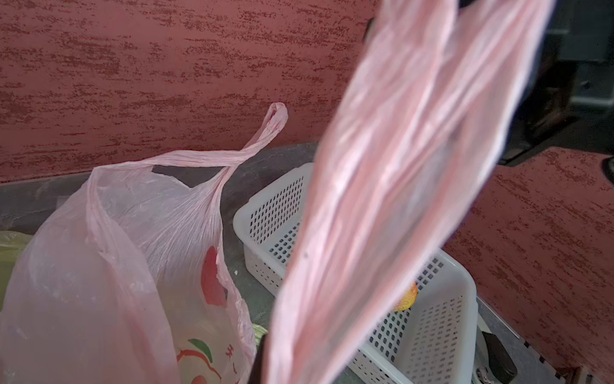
From where the picture was taken, the surface at (512, 192) is about 25.5 inches away.
From where the picture was taken, the surface at (248, 197) is about 23.6 inches away.
Out of the surface at (547, 301) and the surface at (106, 148), the one further from the camera is the surface at (547, 301).
From the look of it, the surface at (423, 305) is 21.4 inches from the camera.
The distance from the camera to the surface at (606, 314) comes out to 23.1 inches.
The distance from the camera to the surface at (591, 217) comes out to 22.6 inches.
Measured in 3D, the distance from the surface at (591, 217) to the surface at (512, 192) is 4.7 inches.
